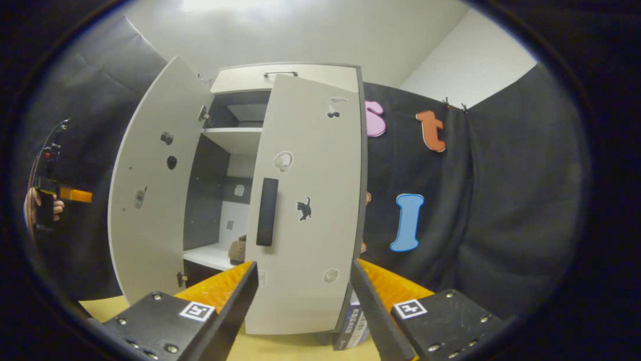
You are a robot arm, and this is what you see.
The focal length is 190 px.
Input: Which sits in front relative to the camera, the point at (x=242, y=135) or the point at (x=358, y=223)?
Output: point at (x=358, y=223)
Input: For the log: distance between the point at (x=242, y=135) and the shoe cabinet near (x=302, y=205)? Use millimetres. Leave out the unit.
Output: 341
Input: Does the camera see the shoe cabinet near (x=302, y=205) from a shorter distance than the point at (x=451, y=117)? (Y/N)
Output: Y
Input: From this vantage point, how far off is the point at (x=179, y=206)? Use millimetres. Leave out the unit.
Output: 410
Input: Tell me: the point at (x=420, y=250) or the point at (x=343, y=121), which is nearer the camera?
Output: point at (x=343, y=121)
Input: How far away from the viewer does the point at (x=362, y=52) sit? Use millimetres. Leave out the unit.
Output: 1533
